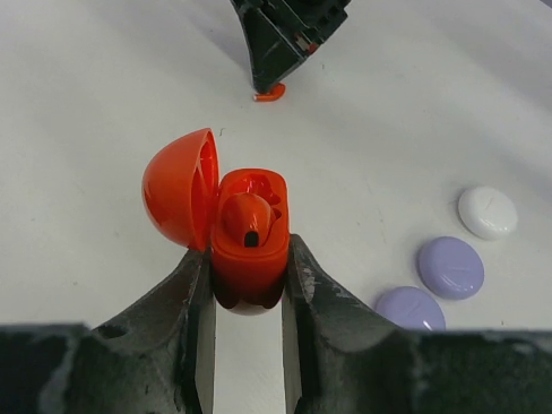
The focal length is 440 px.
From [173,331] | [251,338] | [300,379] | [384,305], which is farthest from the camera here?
[384,305]

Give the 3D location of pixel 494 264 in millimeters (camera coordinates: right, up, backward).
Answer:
(178, -46, -368)

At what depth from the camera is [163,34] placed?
1.346ft

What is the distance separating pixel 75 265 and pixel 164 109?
0.150 meters

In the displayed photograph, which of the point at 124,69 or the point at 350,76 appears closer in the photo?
the point at 124,69

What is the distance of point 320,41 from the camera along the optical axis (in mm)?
325

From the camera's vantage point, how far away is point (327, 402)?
0.059 m

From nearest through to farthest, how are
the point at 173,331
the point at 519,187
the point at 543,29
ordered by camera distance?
the point at 173,331
the point at 519,187
the point at 543,29

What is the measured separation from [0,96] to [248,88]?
0.677ft

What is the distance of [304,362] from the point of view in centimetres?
8.5

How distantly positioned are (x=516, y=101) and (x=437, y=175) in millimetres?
162

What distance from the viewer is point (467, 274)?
13.25 inches

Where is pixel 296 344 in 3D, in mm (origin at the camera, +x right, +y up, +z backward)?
(5, -30, -100)

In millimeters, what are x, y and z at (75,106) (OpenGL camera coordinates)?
(-165, 82, -350)

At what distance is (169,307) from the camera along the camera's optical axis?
0.284ft

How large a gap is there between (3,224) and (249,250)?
258 mm

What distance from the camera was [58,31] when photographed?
1.263ft

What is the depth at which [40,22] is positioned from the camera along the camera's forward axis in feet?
1.265

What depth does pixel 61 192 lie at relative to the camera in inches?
12.30

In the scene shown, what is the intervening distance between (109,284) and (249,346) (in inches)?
3.99

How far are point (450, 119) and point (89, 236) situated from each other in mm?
349

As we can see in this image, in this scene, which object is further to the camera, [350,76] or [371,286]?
[350,76]

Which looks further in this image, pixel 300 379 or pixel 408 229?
pixel 408 229
